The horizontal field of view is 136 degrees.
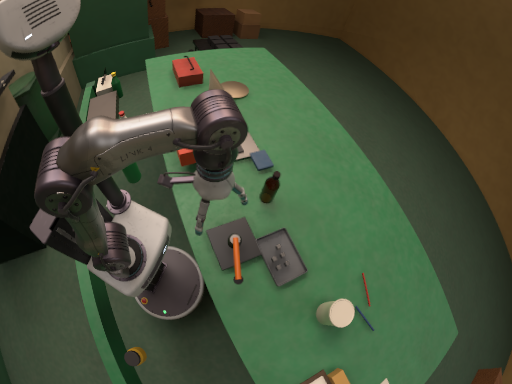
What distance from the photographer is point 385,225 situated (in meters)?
1.075

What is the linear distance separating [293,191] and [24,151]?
7.956ft

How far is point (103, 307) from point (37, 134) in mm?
2169

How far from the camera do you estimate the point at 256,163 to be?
3.539ft

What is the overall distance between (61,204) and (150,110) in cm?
261.2

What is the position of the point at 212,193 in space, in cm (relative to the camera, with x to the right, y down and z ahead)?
(-7.2, 0.2, 35.0)

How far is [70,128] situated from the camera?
30.2 centimetres

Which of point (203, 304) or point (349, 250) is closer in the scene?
point (349, 250)

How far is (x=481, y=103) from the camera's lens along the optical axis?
2.680 meters

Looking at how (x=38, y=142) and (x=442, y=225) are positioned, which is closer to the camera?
(x=38, y=142)

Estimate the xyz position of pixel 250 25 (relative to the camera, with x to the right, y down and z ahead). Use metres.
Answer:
(-0.119, -3.616, 3.717)

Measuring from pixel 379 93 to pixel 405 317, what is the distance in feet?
15.230

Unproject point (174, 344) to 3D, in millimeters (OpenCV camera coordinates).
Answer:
(-602, 1127, 1238)

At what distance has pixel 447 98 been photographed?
11.469 ft

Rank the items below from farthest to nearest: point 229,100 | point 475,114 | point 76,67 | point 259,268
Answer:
point 475,114, point 76,67, point 259,268, point 229,100

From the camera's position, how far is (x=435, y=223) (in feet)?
7.625

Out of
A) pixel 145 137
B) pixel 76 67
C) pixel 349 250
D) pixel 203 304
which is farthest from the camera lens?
pixel 76 67

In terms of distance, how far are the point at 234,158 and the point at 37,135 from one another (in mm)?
2669

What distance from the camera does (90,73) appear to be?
7.458 ft

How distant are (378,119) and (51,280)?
16.212 feet

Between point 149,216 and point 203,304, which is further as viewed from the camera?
point 203,304

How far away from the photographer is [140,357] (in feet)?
1.717

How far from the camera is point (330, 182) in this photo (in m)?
1.147
